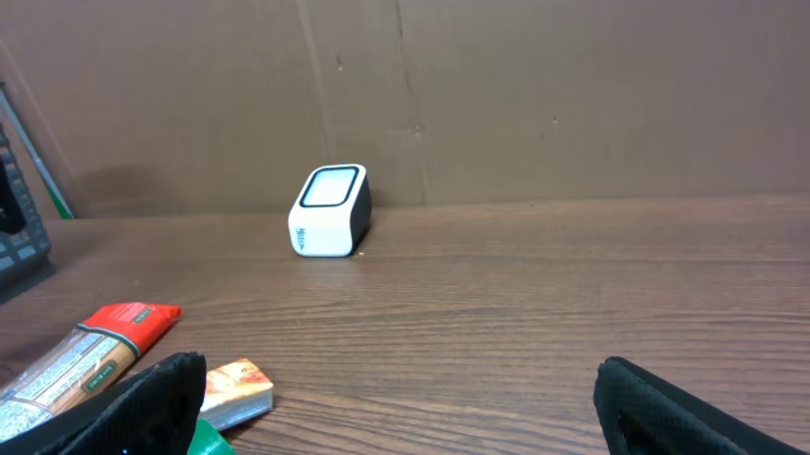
left or right of the gripper, the long pasta packet?

Left, judging by the image.

How far must you still advance to be level with the long pasta packet?

It's 20.7 centimeters.

